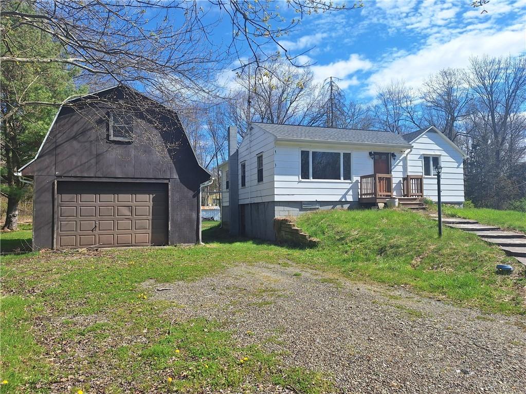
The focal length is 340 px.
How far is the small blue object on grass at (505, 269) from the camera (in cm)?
586.7
